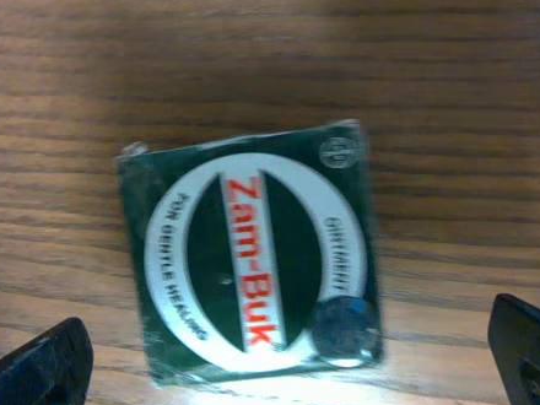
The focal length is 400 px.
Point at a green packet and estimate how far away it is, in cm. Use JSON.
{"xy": [247, 205], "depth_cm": 9.9}
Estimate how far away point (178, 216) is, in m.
0.100
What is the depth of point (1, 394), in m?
0.062
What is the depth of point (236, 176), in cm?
9.9
